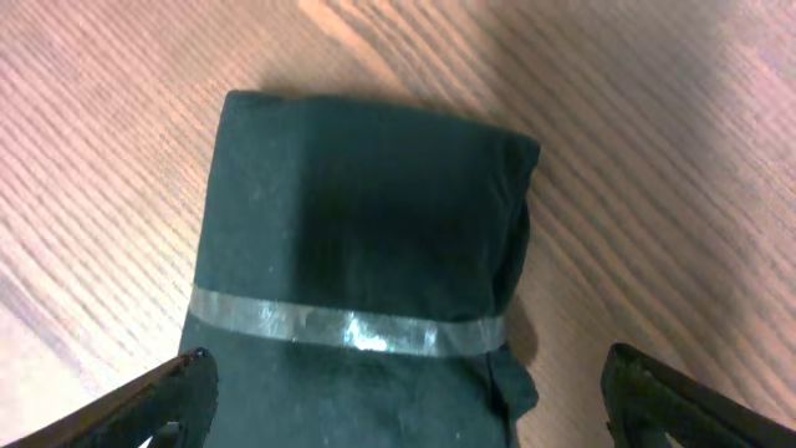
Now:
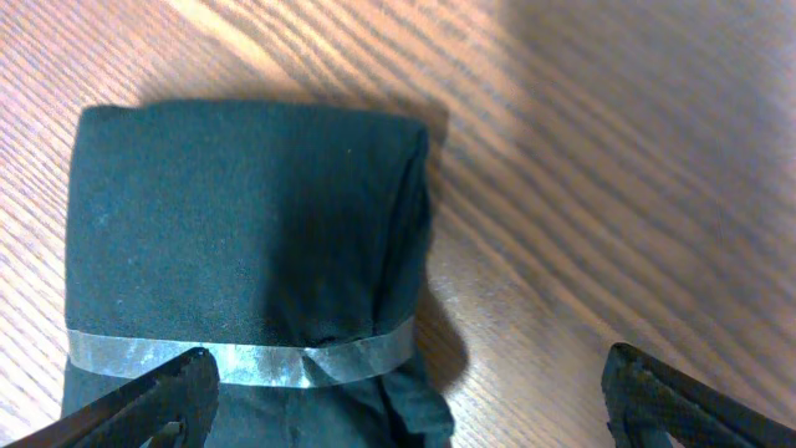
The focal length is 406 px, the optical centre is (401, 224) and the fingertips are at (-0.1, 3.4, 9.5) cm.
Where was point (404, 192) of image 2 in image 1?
[520, 197]
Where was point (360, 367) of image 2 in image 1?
[478, 343]
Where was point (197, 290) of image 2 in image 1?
[346, 267]
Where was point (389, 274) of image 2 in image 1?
[505, 266]
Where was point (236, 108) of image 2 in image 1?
[385, 112]
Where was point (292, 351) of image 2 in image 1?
[431, 325]
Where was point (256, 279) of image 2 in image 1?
[403, 263]
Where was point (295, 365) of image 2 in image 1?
[431, 337]
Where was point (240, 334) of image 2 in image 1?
[384, 307]
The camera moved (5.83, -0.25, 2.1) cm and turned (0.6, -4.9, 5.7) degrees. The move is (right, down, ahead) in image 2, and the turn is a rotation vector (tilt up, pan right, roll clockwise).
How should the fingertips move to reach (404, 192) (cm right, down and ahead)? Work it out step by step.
Match in image 1: (520, 197)
Lens distortion: small
With the camera's turn undone = (520, 197) rotated by (-0.6, 4.9, -5.7) degrees = (555, 187)
Parallax in x = 555 - 404 = 151 px
Pixels from centre = 555 - 401 = 154 px
Depth = (focal length * move right - pixels from centre * move ahead) / parallax = (406 * 5.83 - 154 * 2.1) / 151 = (2366.98 - 323.4) / 151 = 2043.58 / 151 = 13.5 cm
Right of the camera = (x - centre x) * depth / focal length = (404 - 401) * 13.5 / 406 = 0.1 cm
Down from the camera = (y - centre y) * depth / focal length = (192 - 224) * 13.5 / 406 = -1.1 cm
From the fingertips = (right, down, depth) - fingertips = (0.1, -1.1, 13.5) - (-0.1, 3.4, 9.5) = (0.2, -4.5, 4.0) cm
Between the fingers? no
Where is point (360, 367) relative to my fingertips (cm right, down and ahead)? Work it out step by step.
Match in image 1: (478, 343)
Lens distortion: small
With the camera's turn undone = (478, 343) rotated by (-0.6, 4.9, -5.7) degrees = (527, 340)
Parallax in x = 527 - 360 = 167 px
Pixels from centre = 527 - 401 = 126 px
Depth = (focal length * move right - pixels from centre * move ahead) / parallax = (406 * 5.83 - 126 * 2.1) / 167 = (2366.98 - 264.6) / 167 = 2102.38 / 167 = 12.6 cm
Right of the camera = (x - centre x) * depth / focal length = (360 - 401) * 12.6 / 406 = -1.3 cm
Down from the camera = (y - centre y) * depth / focal length = (367 - 224) * 12.6 / 406 = 4.4 cm
From the fingertips = (right, down, depth) - fingertips = (-1.3, 4.4, 12.6) - (-0.1, 3.4, 9.5) = (-1.2, 1.0, 3.1) cm
Between the fingers? no
